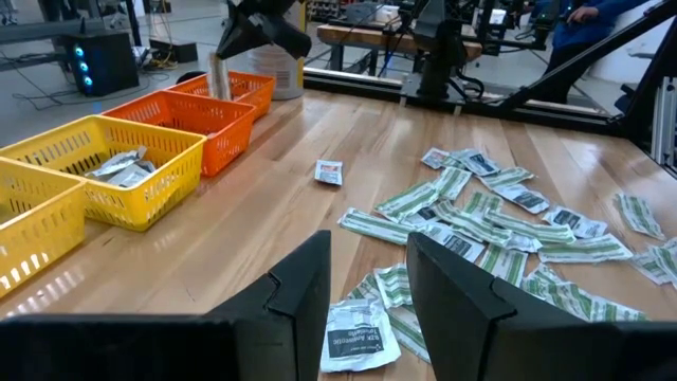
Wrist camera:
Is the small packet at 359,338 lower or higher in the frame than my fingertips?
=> lower
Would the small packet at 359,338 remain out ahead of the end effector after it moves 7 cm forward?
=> yes
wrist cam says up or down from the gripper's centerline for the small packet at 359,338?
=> down
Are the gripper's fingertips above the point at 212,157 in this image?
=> no
